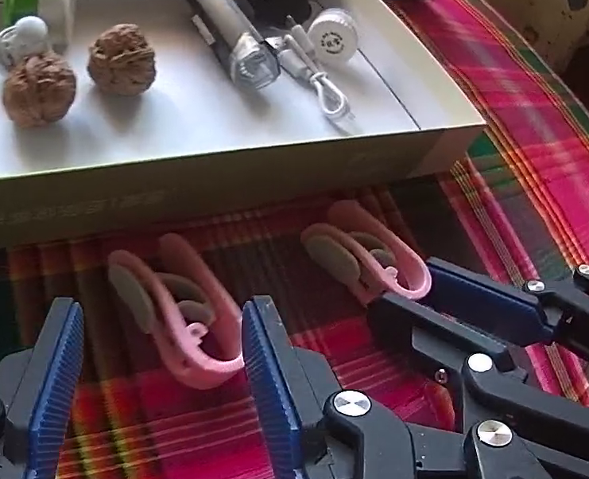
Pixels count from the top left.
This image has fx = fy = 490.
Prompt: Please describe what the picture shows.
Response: The picture shows two pink clip-like objects on a plaid cloth in front of a shallow box holding two walnuts, a white cable and other small items, with black and blue gripper fingers in the foreground.

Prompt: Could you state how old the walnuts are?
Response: The age of the walnuts cannot be determined from the photograph.

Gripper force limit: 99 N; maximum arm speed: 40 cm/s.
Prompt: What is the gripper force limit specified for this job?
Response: The limit is 99 N.

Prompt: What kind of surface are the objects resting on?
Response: They are resting on a surface covered with a predominantly red plaid cloth.

Prompt: Report the depth value at the shallow green-sided box near (82, 202).
Response: 0.129 m

